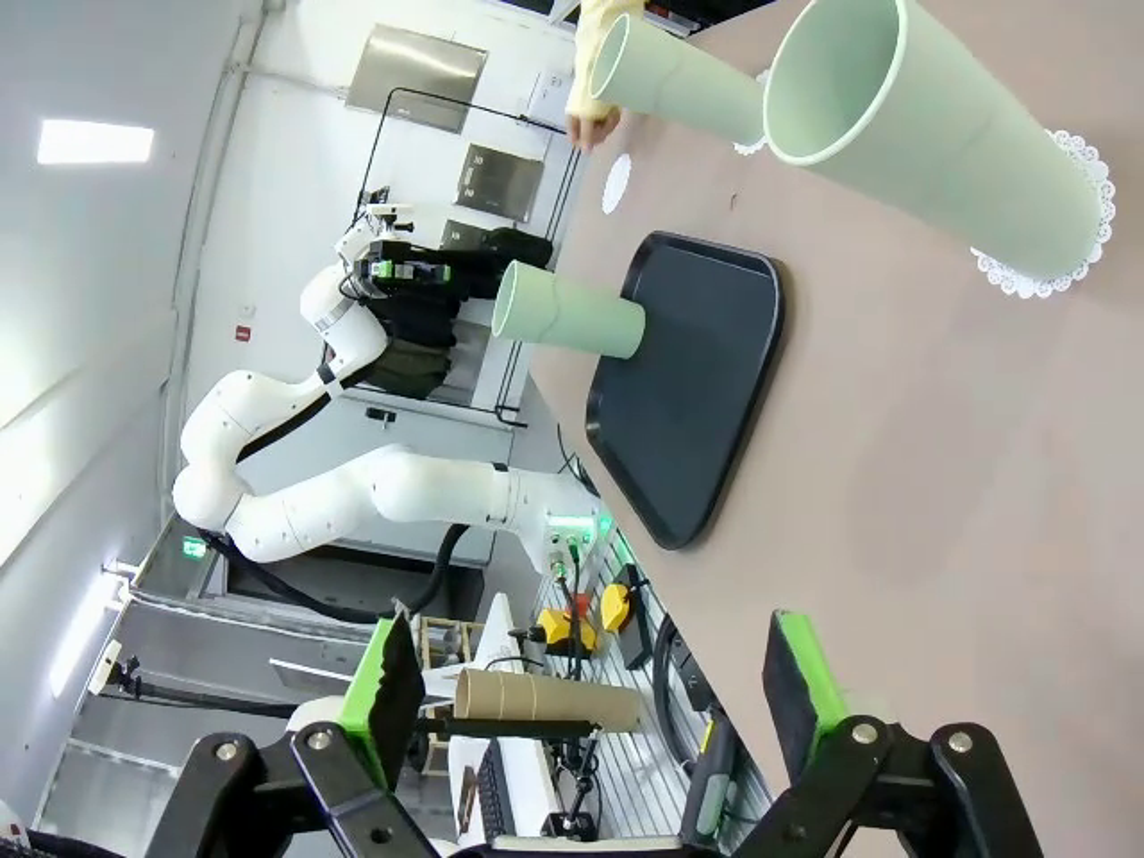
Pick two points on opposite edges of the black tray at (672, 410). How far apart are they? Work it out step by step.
True size ~ 26.4 cm
Edge pixels: (639, 513), (724, 248)
Apparent size = sqrt((724 - 639)**2 + (513 - 248)**2) = 278 px
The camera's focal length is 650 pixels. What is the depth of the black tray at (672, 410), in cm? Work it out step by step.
Depth = focal length * true size / apparent size = 650 * 26.4 / 278 = 61.7 cm
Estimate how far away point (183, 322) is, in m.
3.65
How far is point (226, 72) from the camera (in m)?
3.13
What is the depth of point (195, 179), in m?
3.26
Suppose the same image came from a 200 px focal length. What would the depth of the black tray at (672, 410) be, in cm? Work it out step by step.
Depth = focal length * true size / apparent size = 200 * 26.4 / 278 = 19.0 cm
